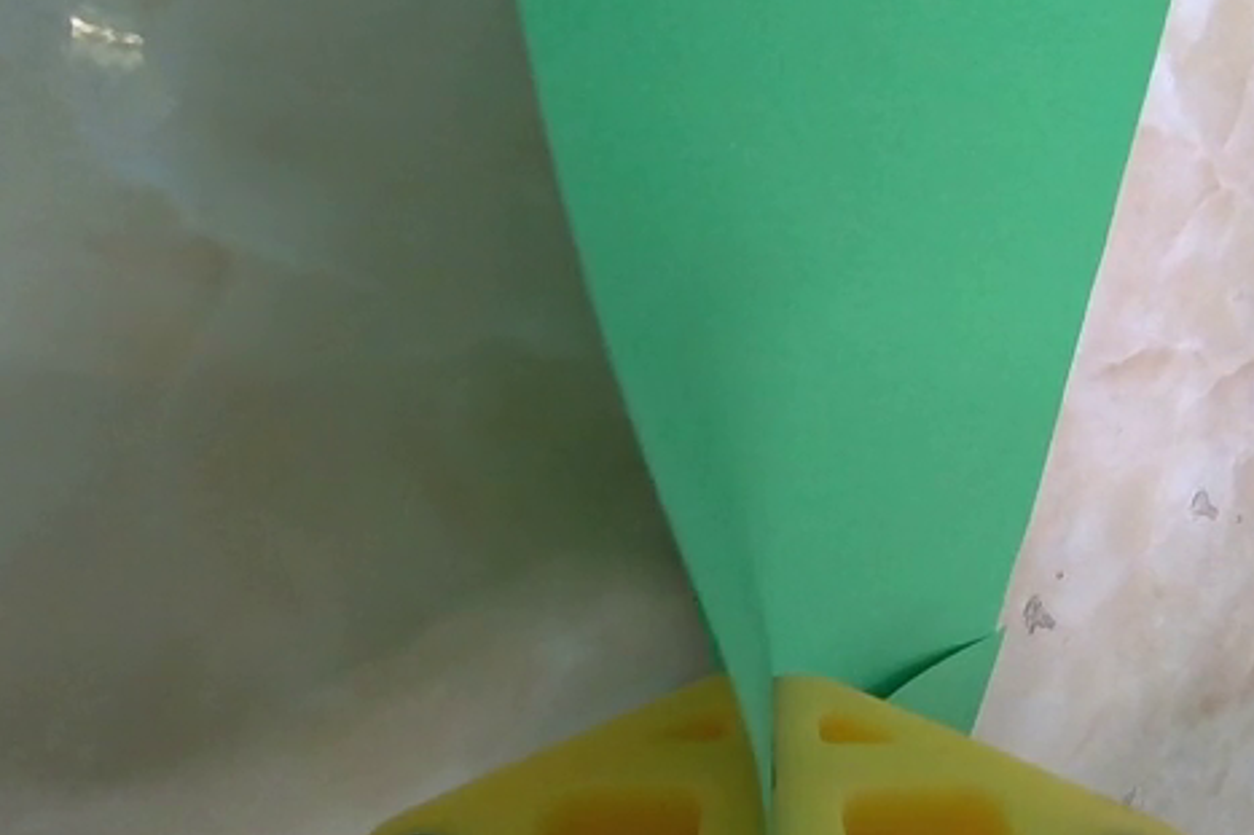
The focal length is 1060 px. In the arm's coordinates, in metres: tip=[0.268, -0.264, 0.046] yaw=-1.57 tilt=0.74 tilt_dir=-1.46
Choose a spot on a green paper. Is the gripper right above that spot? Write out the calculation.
Green paper: pixel (839, 173)
Spot straight below the gripper: (577, 571)
Offset right in the picture ≈ 0.035 m
Offset up in the picture ≈ 0.040 m
Picture right, in the arm's axes = (cos(yaw), sin(yaw)) = (cos(-1.57), sin(-1.57)) = (0.001, -1.000)
Picture up, in the arm's axes = (-sin(yaw), cos(yaw)) = (1.000, 0.001)
Move = offset right × picture right + offset up × picture up = 0.035 × (0.001, -1.000) + 0.040 × (1.000, 0.001) = (0.040, -0.035) m
Target = tip + move = (0.268, -0.264) + (0.040, -0.035) = (0.308, -0.299) m
Length of the move = √(0.040² + (-0.035)²) = 0.053 m
Lined up (within 0.02 m)? 0.053 ≥ 0.02, so no
